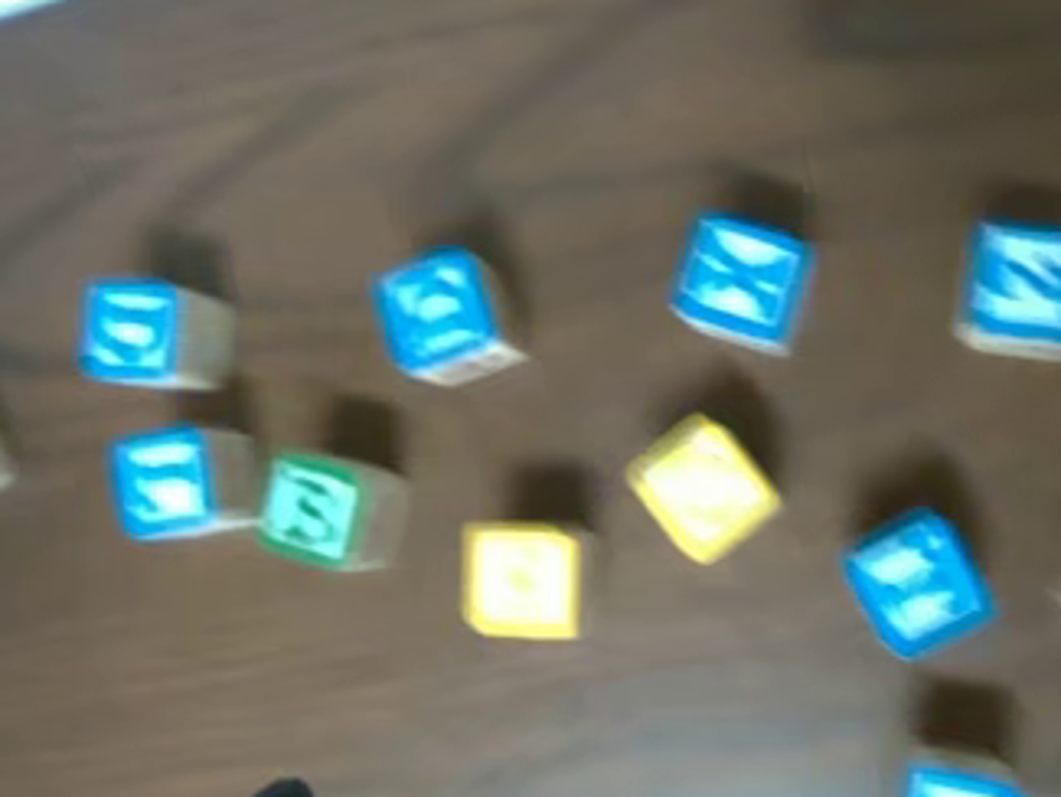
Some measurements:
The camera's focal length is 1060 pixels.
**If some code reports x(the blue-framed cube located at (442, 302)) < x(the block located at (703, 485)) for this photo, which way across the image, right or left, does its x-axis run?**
Right.

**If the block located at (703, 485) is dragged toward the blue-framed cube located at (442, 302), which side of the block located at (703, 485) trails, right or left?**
Right.

